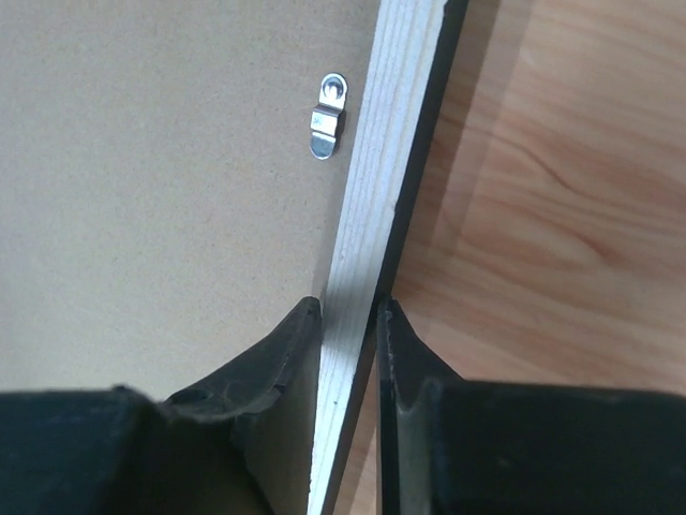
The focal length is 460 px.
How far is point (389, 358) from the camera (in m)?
0.093
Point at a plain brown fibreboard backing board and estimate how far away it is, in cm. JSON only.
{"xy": [127, 199], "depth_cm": 17.8}
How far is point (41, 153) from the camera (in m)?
0.187
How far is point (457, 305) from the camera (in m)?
0.146
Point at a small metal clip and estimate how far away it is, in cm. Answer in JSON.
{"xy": [326, 123], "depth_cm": 13.2}
